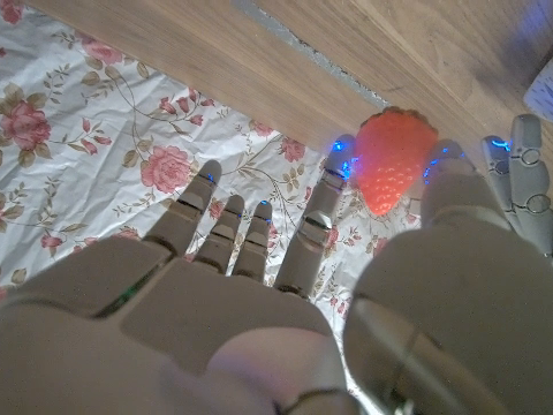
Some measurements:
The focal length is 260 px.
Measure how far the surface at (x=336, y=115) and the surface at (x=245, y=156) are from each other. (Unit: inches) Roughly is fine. 8 in.
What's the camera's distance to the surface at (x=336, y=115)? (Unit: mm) 399 mm.
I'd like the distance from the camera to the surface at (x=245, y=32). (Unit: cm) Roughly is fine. 27 cm.
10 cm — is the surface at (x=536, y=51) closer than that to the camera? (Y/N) N.
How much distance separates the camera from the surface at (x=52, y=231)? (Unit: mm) 385 mm.
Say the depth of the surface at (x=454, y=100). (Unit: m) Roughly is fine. 0.28 m.
